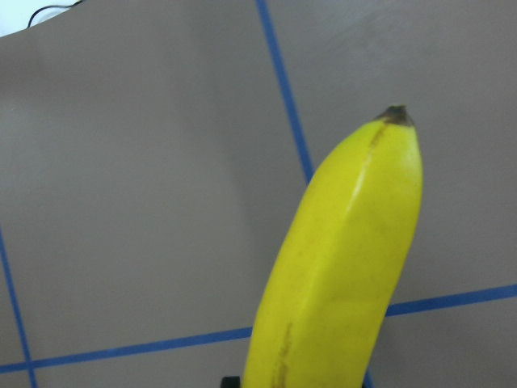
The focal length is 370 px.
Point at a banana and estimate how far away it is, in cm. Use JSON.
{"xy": [334, 276], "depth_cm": 11.3}
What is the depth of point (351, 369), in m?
0.116
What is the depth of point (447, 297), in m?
0.319
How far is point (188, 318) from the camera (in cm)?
39.2
